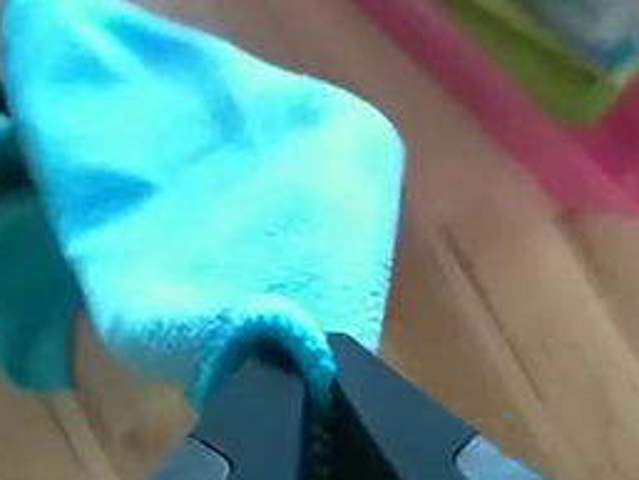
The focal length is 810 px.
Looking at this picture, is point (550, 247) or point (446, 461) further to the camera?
point (550, 247)

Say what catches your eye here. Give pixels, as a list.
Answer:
- teal towel (202, 190)

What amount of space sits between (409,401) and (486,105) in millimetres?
297

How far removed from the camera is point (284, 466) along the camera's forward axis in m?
0.069

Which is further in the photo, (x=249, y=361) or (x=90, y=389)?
(x=90, y=389)

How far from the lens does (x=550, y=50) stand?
1.103 feet

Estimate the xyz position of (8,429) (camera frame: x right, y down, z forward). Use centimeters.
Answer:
(-13.6, 8.3, 34.0)

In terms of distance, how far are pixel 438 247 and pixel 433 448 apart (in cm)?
30.0

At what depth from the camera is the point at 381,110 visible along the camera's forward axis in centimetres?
37.3

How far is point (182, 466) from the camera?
0.068 m

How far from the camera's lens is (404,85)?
37.6cm

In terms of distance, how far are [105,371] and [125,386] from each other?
11mm

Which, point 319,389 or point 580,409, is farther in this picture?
point 580,409

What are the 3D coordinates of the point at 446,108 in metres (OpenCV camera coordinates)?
(0.057, -0.060, 0.377)

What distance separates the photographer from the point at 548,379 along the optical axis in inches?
14.59

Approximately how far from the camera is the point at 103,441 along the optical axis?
34.4 cm

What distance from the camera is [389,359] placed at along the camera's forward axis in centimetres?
36.3

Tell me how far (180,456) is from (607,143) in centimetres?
35.0
